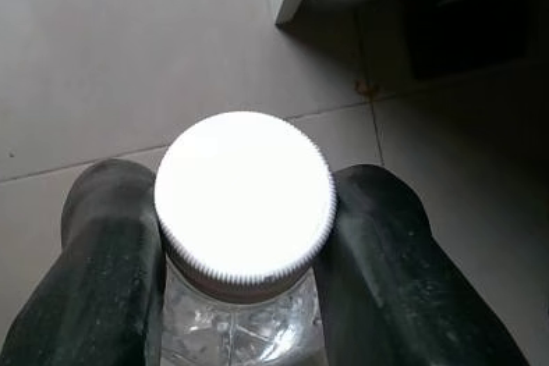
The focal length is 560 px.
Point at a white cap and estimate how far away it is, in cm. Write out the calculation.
Pixel: (245, 202)
Edge pixels: (162, 228), (332, 182)
Apparent size = √((332 − 162)² + (228 − 182)²) = 176 px
Actual size ≈ 2.6 cm
Depth = focal length × actual size / apparent size = 560 × 2.6 / 176 = 8.3 cm
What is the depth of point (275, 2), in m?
0.539
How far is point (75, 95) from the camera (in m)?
0.651
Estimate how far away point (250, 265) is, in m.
0.080
